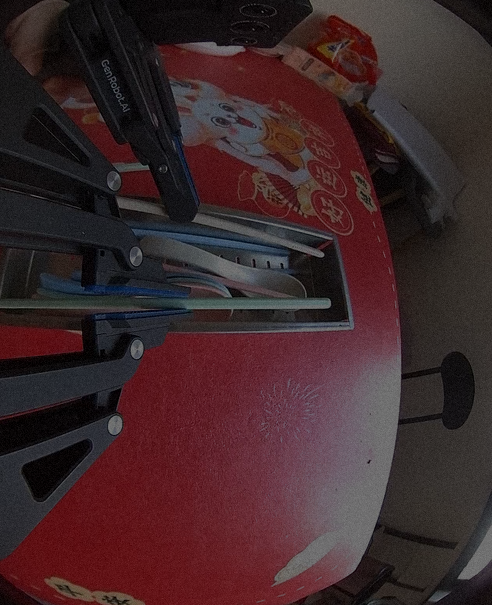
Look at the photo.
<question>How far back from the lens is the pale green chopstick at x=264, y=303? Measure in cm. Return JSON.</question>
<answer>{"estimate_cm": 14.1}</answer>
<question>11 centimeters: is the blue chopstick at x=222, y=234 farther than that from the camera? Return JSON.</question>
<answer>{"estimate": true}</answer>
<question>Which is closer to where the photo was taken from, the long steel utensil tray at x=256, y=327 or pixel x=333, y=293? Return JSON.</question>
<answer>{"estimate": "long steel utensil tray at x=256, y=327"}</answer>
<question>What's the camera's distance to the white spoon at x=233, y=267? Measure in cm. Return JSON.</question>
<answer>{"estimate_cm": 19.0}</answer>
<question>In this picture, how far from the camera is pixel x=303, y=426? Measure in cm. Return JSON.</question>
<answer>{"estimate_cm": 20.3}</answer>
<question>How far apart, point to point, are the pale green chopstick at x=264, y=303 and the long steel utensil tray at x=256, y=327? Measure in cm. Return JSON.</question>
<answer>{"estimate_cm": 2.6}</answer>
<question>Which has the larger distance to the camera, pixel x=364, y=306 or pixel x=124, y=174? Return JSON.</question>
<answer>{"estimate": "pixel x=364, y=306"}</answer>
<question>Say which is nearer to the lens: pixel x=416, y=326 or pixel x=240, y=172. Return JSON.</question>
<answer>{"estimate": "pixel x=240, y=172"}</answer>
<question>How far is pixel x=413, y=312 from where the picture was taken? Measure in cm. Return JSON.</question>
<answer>{"estimate_cm": 88.7}</answer>
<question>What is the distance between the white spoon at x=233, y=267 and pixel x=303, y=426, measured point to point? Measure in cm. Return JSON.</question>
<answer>{"estimate_cm": 16.0}</answer>
